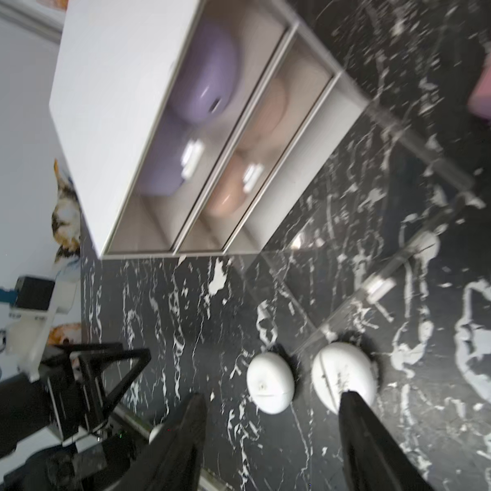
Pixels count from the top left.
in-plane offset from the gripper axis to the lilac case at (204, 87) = 1.5 inches to the left, then 3.7 inches up
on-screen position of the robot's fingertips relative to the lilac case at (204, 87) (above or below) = below
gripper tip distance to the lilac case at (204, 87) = 5.6 inches
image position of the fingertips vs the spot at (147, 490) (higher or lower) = higher
